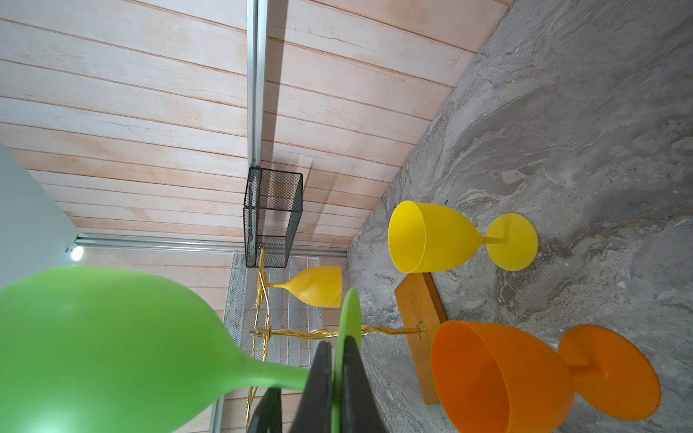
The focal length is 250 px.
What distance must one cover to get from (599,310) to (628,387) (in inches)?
2.45

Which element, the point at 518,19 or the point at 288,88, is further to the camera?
the point at 288,88

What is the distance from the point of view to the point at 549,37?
33.5 centimetres

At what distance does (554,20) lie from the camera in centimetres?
33.0

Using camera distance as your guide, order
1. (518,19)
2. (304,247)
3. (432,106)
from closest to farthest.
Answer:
1. (518,19)
2. (432,106)
3. (304,247)

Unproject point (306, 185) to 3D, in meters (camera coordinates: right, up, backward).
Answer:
(-0.123, 0.088, -0.740)

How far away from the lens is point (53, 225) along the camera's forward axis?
0.687 meters

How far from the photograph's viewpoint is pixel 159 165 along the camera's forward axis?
24.56 inches

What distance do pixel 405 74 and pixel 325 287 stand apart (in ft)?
1.406

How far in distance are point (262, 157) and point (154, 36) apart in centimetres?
29.8

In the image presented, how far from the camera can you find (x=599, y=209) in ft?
0.915

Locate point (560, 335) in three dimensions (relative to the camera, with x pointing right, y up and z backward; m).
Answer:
(0.246, -0.128, -0.306)

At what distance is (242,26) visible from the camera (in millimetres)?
403

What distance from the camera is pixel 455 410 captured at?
233mm

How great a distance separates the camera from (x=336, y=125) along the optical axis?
583 millimetres

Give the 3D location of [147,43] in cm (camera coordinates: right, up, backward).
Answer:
(-34.5, 28.0, -40.5)

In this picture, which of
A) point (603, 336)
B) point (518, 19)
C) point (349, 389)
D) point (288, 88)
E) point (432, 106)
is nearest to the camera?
point (349, 389)

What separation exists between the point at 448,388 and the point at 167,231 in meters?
0.974

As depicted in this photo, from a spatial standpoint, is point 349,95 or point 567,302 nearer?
point 567,302

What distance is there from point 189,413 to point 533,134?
43.8 centimetres

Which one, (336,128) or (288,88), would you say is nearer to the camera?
(288,88)

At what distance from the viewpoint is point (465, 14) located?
423mm
